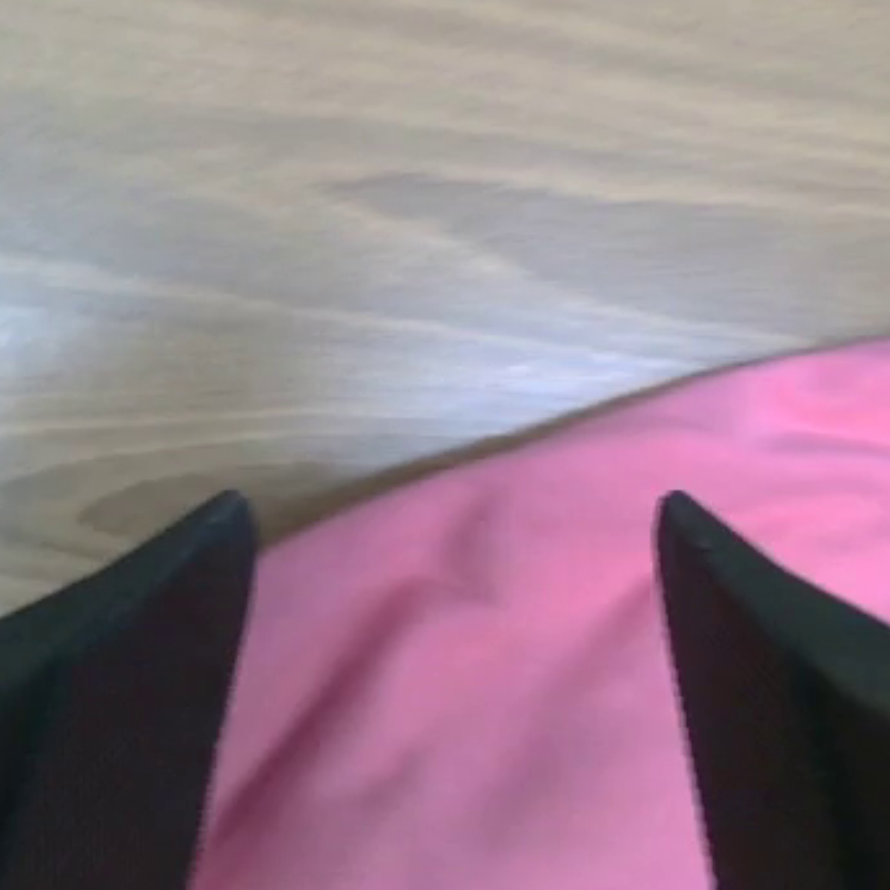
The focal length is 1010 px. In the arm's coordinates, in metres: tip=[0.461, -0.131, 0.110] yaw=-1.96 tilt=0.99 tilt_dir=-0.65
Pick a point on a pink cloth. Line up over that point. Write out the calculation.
Pink cloth: at (452, 813)
Going straight down, the gripper lands at: (325, 494)
Error right in the image ≈ 0.031 m
Error up in the image ≈ -0.076 m
Image right, in the arm's axes = (cos(yaw), sin(yaw)) = (cos(-1.96), sin(-1.96)) = (-0.379, -0.925)
Image up, in the arm's axes = (-sin(yaw), cos(yaw)) = (0.925, -0.379)
Move = error right × image right + error up × image up = 0.031 × (-0.379, -0.925) + (-0.076) × (0.925, -0.379) = (-0.082, 0.000) m
Target = tip + move = (0.461, -0.131) + (-0.082, 0.000) = (0.379, -0.131) m
Distance to move = √((-0.082)² + 0.000²) = 0.082 m
Lined up before moving (within 0.02 m)? 0.082 ≥ 0.02, so no
